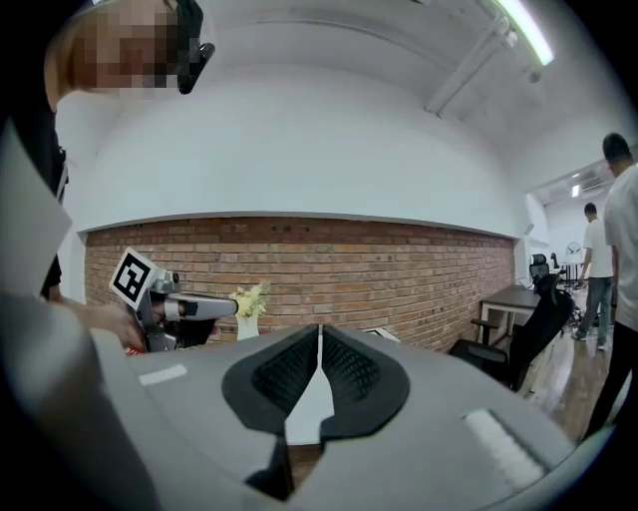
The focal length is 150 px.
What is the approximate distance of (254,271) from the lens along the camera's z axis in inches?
31.74

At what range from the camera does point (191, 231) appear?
76.7 cm

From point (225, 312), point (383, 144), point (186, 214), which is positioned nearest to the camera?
point (225, 312)

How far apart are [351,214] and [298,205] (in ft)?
0.93

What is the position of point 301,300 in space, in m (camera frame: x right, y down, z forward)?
(-0.121, 0.281, 0.826)

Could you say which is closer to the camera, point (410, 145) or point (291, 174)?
point (291, 174)

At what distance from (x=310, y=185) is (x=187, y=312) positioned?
2.499ft

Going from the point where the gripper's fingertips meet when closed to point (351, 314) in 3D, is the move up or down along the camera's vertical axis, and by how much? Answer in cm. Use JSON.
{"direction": "down", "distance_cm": 33.0}

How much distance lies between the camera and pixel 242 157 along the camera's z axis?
723 millimetres

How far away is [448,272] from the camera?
101.6 cm

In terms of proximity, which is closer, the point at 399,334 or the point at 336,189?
the point at 336,189

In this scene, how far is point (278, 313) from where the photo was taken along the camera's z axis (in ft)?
2.62

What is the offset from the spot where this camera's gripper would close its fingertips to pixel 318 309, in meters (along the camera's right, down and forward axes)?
(-0.017, 0.284, 0.727)

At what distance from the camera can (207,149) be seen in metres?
0.69

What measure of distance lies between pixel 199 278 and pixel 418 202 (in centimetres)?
145.9

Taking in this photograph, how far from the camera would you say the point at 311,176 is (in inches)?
30.41

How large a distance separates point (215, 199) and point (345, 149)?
2.667ft

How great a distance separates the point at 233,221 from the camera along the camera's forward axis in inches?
32.17

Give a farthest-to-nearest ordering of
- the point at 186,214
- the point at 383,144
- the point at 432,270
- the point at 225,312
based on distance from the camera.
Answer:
the point at 432,270
the point at 383,144
the point at 186,214
the point at 225,312

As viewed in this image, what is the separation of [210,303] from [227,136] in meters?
1.07

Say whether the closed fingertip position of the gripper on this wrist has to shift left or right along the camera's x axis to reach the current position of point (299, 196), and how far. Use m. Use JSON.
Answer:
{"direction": "left", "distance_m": 0.113}

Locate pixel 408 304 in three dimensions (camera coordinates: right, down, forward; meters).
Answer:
(0.591, 0.369, 0.925)

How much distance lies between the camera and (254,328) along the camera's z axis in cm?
46.4

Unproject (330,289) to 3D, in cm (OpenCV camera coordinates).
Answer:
(4.5, 22.4, 85.9)

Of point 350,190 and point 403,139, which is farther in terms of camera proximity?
point 403,139

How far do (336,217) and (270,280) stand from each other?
517mm

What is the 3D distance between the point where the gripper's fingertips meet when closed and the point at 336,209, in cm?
72.6
